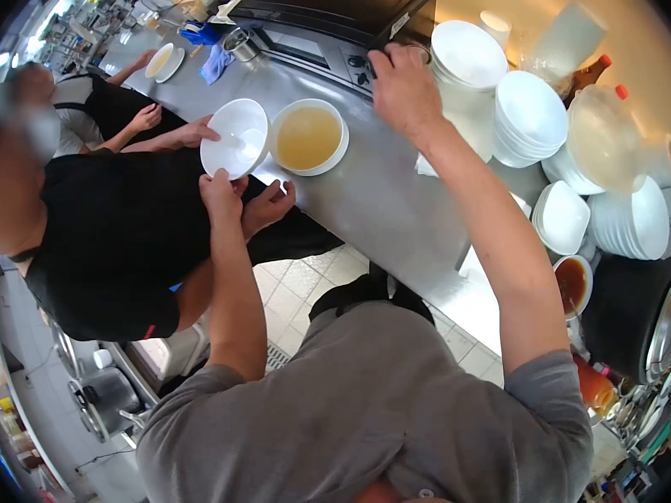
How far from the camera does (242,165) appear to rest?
0.52m

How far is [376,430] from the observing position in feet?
0.56

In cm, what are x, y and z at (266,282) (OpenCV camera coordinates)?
(-47.8, 21.6, 174.3)

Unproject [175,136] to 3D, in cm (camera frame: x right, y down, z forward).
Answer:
(-36.2, -25.8, 45.6)

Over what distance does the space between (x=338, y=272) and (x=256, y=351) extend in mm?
1248

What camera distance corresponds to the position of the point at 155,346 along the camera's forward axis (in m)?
1.22

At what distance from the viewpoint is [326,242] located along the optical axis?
136.3 centimetres

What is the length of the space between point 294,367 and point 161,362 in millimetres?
1478

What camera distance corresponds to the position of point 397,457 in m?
0.14

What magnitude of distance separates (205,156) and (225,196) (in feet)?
0.47

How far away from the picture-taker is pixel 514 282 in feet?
0.82

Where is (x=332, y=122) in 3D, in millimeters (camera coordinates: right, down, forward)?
(-7, -293, 535)

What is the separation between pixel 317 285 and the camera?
167.2 cm

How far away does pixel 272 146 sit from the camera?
588 mm

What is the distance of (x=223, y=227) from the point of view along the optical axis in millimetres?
422

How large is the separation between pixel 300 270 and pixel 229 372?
142.1 cm
